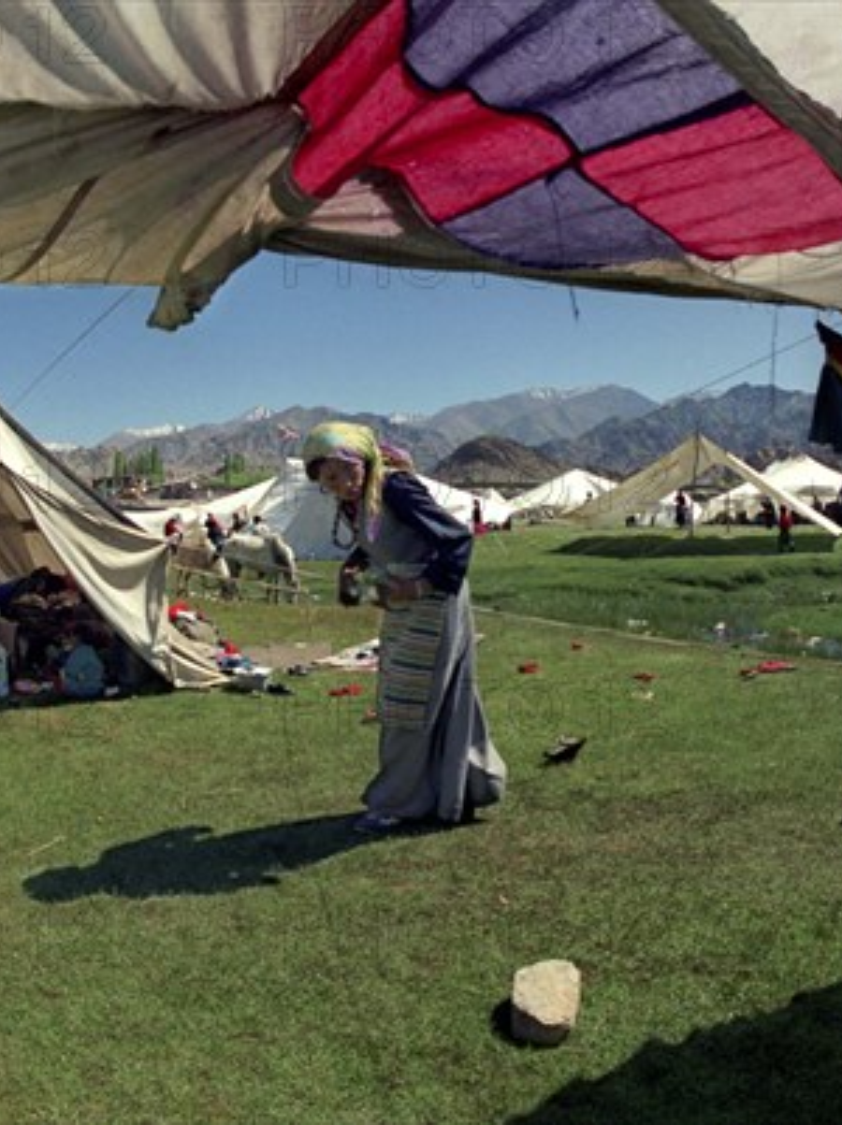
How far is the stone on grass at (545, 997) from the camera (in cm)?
384.5
